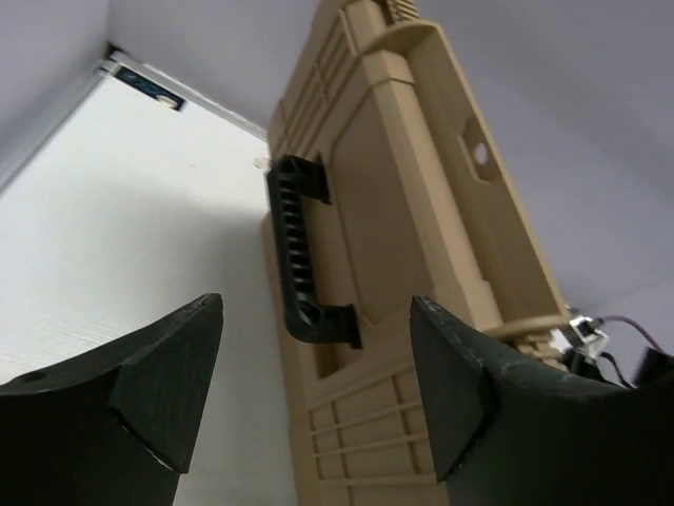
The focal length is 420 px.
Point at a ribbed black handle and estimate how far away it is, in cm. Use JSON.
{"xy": [296, 178], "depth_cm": 30.7}
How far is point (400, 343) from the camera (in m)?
0.240
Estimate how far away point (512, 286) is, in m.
0.203
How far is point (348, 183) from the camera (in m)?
0.294
